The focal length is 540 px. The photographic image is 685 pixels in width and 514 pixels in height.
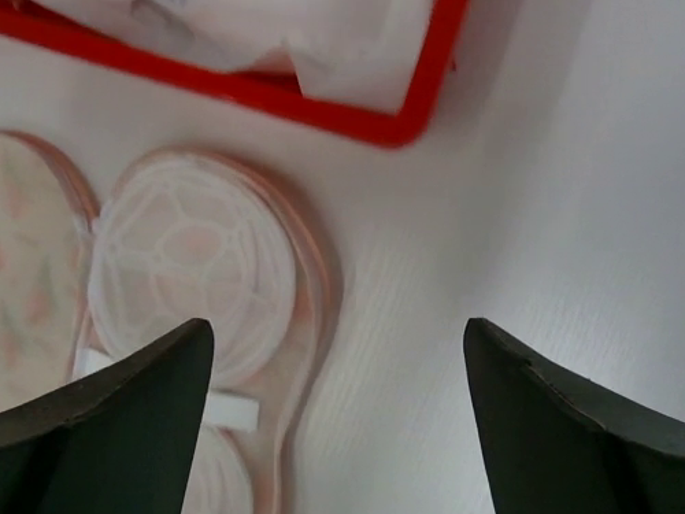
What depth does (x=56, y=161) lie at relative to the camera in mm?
388

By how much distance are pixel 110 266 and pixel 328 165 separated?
167mm

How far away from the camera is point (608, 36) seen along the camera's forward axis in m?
0.290

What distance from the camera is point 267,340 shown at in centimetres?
33.7

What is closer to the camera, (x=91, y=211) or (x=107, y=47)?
(x=107, y=47)

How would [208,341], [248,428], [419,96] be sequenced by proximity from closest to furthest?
1. [208,341]
2. [419,96]
3. [248,428]

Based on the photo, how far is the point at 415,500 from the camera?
329mm

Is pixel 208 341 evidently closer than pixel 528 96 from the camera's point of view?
Yes

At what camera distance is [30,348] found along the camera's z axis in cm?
40.5

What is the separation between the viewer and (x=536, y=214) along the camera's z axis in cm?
30.3

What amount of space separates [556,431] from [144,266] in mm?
329

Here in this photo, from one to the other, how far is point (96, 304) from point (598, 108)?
13.33 inches

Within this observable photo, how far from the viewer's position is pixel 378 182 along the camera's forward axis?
0.327 m

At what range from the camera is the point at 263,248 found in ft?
1.096

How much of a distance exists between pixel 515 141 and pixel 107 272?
27.9cm

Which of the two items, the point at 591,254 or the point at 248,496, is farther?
the point at 248,496

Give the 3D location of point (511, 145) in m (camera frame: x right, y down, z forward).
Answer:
(0.097, -0.064, 0.305)

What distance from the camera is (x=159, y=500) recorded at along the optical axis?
0.108 m

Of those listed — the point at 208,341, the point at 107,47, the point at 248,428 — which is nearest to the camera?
the point at 208,341

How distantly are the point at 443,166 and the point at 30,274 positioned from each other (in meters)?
0.312

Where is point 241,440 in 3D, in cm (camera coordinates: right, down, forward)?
(-6.6, 12.0, 35.0)

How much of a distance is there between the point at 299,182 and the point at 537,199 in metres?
0.144

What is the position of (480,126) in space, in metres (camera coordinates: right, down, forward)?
(0.080, -0.075, 0.309)
